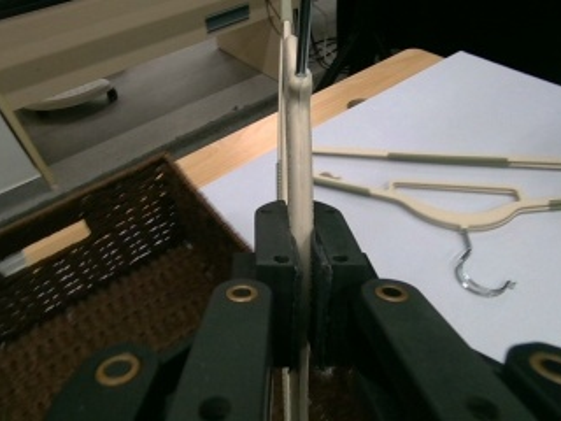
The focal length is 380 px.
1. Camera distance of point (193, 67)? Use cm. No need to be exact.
206 cm, roughly.
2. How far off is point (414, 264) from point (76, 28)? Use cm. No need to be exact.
132 cm or so.
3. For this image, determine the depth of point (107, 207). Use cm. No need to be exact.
Depth: 35 cm.
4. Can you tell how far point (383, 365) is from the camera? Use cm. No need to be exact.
I'd estimate 6 cm.
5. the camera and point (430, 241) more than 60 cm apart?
nope
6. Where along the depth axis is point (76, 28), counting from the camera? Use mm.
I'd say 1208 mm.
